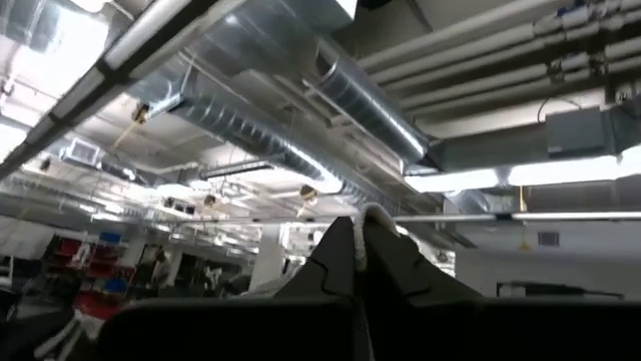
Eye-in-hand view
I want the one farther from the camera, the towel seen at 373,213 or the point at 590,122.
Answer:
point at 590,122
